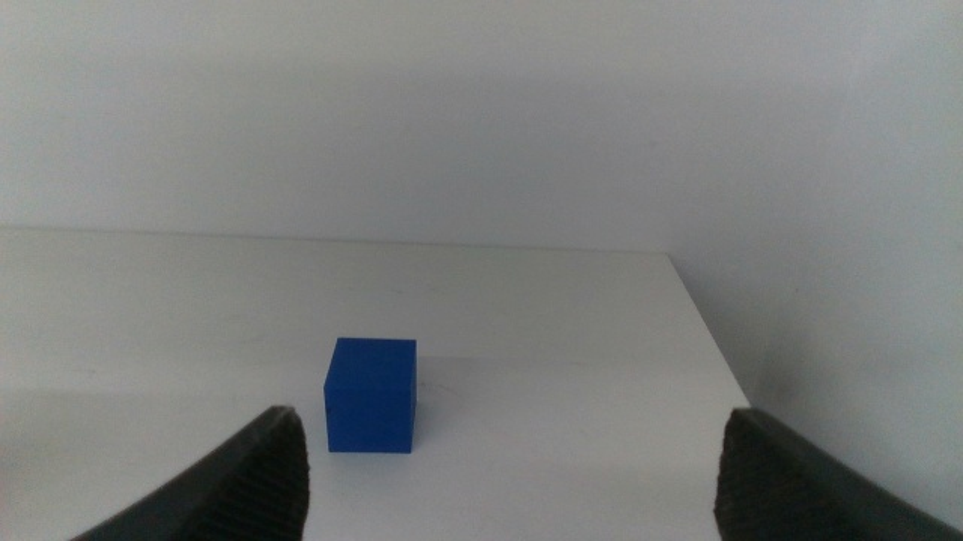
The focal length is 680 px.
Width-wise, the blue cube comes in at 0.052 meters.
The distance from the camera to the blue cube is 0.395 meters.
